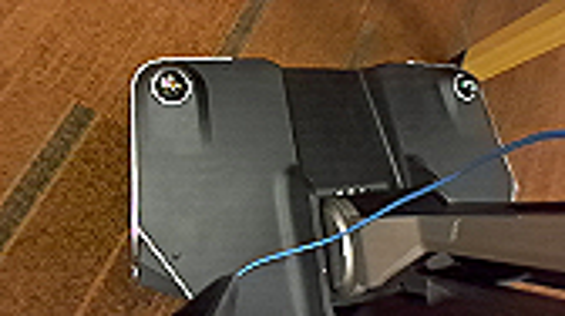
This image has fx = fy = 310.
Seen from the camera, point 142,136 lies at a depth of 41.2 cm.
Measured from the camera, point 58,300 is 59.6 cm away.
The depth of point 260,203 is 41.8 cm.
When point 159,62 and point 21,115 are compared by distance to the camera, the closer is point 159,62.
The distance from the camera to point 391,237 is 32.9 cm.
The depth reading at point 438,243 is 28.4 cm.
